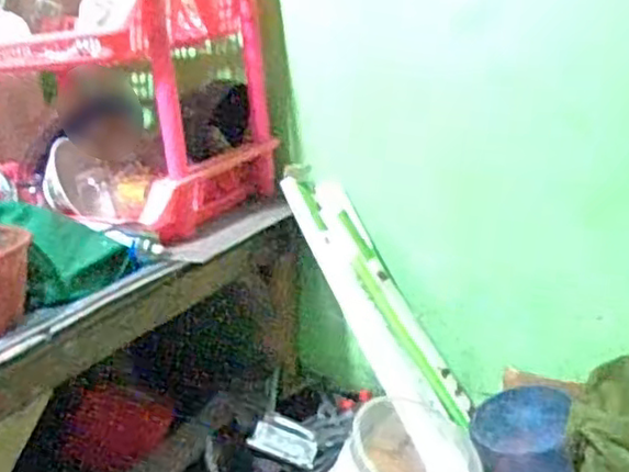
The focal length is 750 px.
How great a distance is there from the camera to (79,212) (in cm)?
107.1

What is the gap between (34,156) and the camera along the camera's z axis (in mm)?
1230

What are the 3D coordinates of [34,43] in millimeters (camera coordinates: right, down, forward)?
(-418, -288, 1093)

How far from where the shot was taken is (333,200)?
46.13 inches

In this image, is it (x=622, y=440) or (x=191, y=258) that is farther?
(x=191, y=258)

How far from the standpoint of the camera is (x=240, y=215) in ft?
3.63

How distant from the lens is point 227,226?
1.08 m

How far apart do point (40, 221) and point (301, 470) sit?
1.753ft

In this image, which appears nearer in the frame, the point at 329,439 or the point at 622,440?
the point at 622,440

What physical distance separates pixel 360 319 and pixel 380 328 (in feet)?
0.11

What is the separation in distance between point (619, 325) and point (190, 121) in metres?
0.67

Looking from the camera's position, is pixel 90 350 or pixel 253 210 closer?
pixel 90 350

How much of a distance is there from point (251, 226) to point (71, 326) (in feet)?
1.13

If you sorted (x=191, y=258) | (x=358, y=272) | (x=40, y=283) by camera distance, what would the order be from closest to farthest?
(x=40, y=283) < (x=191, y=258) < (x=358, y=272)

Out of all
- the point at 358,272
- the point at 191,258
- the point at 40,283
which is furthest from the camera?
the point at 358,272

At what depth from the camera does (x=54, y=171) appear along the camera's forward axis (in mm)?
1082

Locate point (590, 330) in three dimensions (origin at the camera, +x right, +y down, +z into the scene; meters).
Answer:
(0.383, 0.135, 1.096)

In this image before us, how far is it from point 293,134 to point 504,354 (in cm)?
47.3

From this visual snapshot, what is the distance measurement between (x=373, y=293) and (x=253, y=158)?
280 mm

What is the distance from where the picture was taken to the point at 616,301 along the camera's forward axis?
1074 millimetres

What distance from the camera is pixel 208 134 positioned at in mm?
1116

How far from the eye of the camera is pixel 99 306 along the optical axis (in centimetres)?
88.2

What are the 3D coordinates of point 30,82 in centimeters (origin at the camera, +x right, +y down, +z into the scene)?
(-46.8, -25.3, 120.3)
